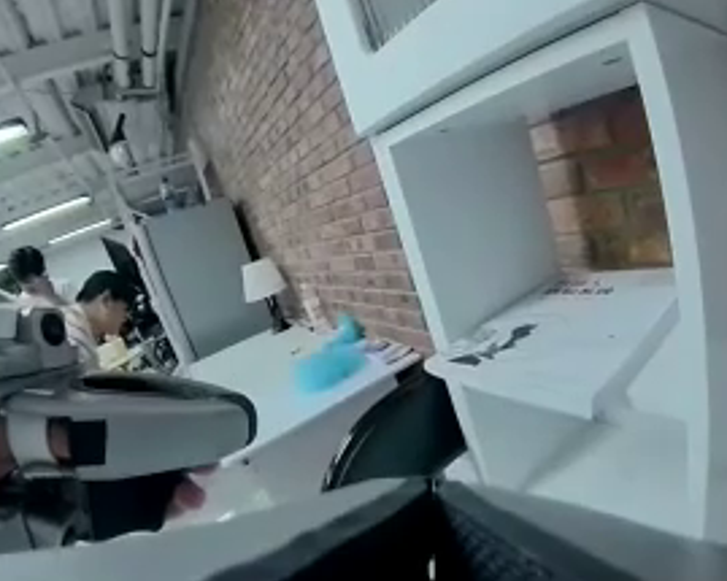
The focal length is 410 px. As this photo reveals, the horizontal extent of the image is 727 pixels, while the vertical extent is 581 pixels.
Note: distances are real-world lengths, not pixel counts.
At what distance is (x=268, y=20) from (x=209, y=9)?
79.8cm

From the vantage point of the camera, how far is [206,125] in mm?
2437

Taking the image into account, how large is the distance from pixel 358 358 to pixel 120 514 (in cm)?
107.0

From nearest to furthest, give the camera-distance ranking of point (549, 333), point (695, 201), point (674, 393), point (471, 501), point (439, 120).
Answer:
point (471, 501) → point (695, 201) → point (674, 393) → point (439, 120) → point (549, 333)

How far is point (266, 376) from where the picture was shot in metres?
1.439

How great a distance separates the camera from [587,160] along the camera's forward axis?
1.680ft

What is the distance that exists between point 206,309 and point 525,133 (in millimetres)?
2049

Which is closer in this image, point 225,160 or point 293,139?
point 293,139

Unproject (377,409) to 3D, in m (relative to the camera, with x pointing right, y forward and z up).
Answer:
(0.014, 0.463, -0.137)

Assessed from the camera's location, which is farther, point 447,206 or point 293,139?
point 293,139

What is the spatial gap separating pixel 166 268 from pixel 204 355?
0.500 m

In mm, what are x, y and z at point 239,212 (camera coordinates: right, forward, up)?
(-745, 2420, 463)

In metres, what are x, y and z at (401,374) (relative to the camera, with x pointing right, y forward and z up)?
(0.105, 1.156, -0.240)

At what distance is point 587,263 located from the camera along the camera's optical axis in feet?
1.893

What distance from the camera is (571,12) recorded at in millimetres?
177

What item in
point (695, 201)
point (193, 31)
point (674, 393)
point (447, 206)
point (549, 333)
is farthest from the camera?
point (193, 31)

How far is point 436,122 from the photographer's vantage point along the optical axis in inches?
12.69

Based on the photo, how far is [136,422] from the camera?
15.6cm

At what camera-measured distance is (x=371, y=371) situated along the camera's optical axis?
3.821 feet

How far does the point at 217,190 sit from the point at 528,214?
2.619m

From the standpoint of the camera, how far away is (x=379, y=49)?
0.326 meters

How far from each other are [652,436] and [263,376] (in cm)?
123.8

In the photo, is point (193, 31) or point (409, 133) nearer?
point (409, 133)
